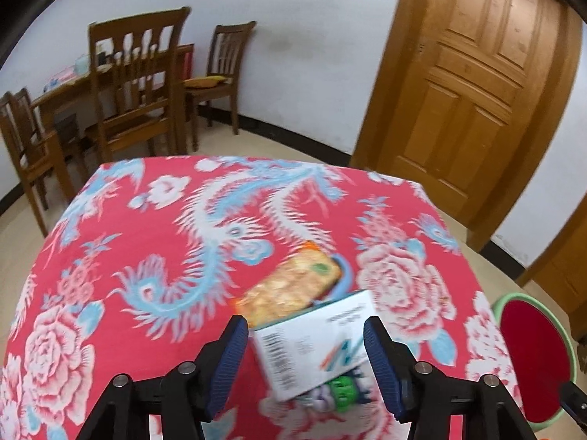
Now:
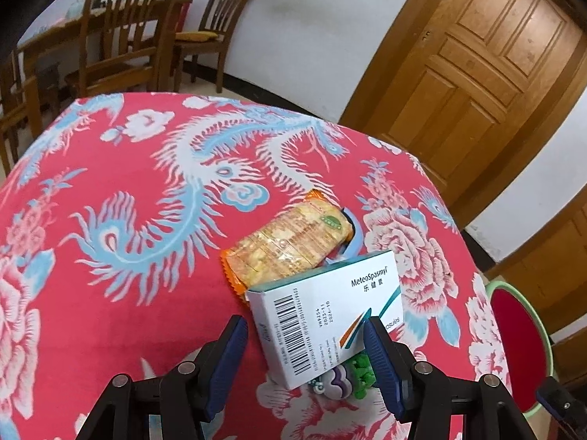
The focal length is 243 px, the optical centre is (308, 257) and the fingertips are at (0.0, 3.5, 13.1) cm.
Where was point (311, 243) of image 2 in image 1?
[302, 289]
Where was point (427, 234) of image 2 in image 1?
[424, 262]
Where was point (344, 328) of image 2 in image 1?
[324, 356]
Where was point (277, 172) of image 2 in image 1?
[279, 226]
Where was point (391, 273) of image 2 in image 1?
[368, 309]
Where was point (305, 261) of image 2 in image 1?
[297, 304]
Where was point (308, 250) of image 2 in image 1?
[299, 295]
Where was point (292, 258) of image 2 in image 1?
[287, 302]
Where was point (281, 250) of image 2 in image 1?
[278, 297]
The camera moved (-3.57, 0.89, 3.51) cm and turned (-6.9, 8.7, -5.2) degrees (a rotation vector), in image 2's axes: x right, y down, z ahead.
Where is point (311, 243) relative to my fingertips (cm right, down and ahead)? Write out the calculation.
In image 1: (302, 289)
Lens distortion: small
Without the rotation = (302, 289) rotated by (6.9, -8.7, 5.2) degrees = (263, 257)
Parallax in x = 263 - 311 = -48 px
Pixels from centre = 263 - 308 = -45 px
Depth = (focal length × move right - pixels from centre × move ahead) / parallax = (243 × (-3.57) - (-45) × 3.51) / (-48) = (-867.51 - (-157.95)) / (-48) = -709.56 / (-48) = 14.8 cm
Right of the camera = (x - centre x) × depth / focal length = (311 - 308) × 14.8 / 243 = 0.2 cm
Down from the camera = (y - centre y) × depth / focal length = (243 - 257) × 14.8 / 243 = -0.9 cm
From the fingertips = (right, down, depth) - fingertips = (0.2, -0.9, 14.8) - (0.0, 3.5, 13.1) = (0.2, -4.4, 1.7) cm
Would the fingertips close on that exact spot? no
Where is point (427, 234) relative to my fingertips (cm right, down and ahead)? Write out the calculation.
In image 1: (424, 262)
Lens distortion: small
Without the rotation = (424, 262) rotated by (6.9, -8.7, 5.2) degrees = (382, 242)
Parallax in x = 382 - 427 = -45 px
Pixels from centre = 382 - 308 = 74 px
Depth = (focal length × move right - pixels from centre × move ahead) / parallax = (243 × (-3.57) - 74 × 3.51) / (-45) = (-867.51 - 259.74) / (-45) = -1127.25 / (-45) = 25.1 cm
Right of the camera ≈ 13.5 cm
Down from the camera ≈ -2.7 cm
From the fingertips = (right, down, depth) - fingertips = (13.5, -2.7, 25.1) - (0.0, 3.5, 13.1) = (13.5, -6.2, 12.0) cm
Would the fingertips close on that exact spot? no
